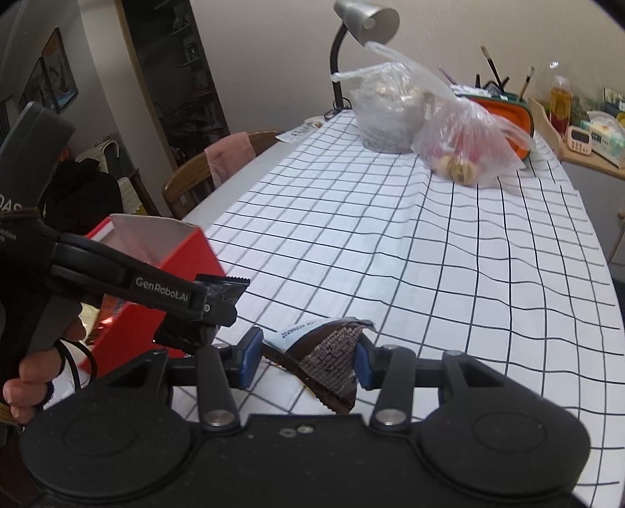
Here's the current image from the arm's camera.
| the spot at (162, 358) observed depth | 8.0 centimeters |
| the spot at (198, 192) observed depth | 85.2 centimeters |
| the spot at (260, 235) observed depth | 46.6 centimeters |
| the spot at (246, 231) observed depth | 48.2 centimeters |
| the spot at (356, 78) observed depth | 58.2 centimeters |
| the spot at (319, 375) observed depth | 12.6 centimeters |
